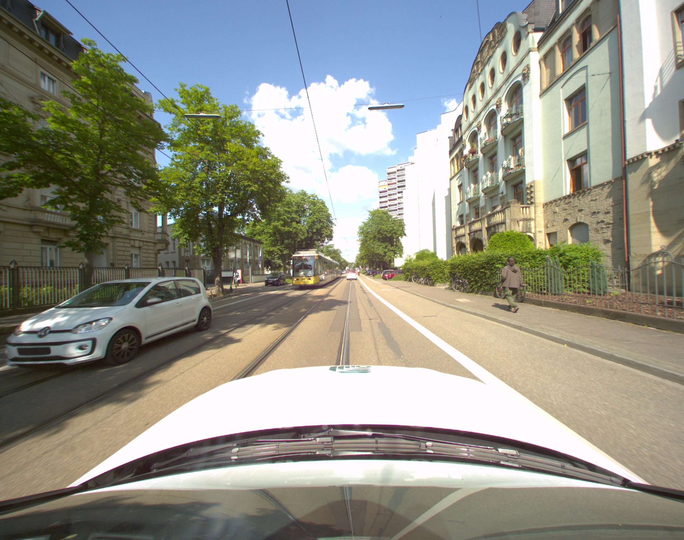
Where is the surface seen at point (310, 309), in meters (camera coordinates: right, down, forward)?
(-1.44, 1.64, 10.29)

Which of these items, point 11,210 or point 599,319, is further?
point 11,210

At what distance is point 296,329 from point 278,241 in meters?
31.9

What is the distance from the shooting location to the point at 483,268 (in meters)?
12.4

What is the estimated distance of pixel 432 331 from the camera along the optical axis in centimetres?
627

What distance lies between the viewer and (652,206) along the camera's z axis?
10.4 metres

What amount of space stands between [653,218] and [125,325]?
17.6 meters

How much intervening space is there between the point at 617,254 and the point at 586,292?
10.8ft

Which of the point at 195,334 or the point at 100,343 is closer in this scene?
the point at 100,343

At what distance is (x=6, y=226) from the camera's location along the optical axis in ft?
47.7

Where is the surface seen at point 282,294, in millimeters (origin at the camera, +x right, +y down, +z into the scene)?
(-4622, 1810, 18287)

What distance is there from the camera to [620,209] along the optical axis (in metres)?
11.8

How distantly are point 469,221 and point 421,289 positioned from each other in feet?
40.3

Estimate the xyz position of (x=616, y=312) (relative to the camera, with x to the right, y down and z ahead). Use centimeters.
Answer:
(652, 106, 618)

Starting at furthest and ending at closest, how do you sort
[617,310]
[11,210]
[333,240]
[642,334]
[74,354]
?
[333,240], [11,210], [617,310], [642,334], [74,354]

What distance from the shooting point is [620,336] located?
16.5ft

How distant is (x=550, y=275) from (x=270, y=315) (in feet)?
35.5

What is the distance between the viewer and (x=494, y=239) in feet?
43.7

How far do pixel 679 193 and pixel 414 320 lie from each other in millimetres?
11629

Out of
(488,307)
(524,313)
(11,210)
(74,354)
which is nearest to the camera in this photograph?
(74,354)

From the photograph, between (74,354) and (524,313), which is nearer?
(74,354)

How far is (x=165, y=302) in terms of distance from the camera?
5469 mm

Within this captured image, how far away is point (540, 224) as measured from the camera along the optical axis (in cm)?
1633
